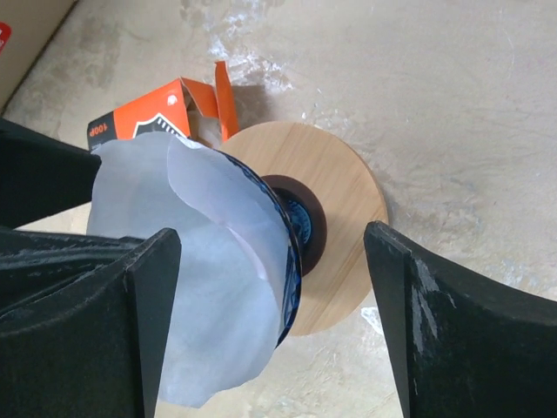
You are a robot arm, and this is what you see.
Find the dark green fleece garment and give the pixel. I can't find the dark green fleece garment in this picture.
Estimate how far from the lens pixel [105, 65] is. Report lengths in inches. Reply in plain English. Close to 18.6 in.
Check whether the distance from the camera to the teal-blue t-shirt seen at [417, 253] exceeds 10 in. This image doesn't seem to have a teal-blue t-shirt in it.
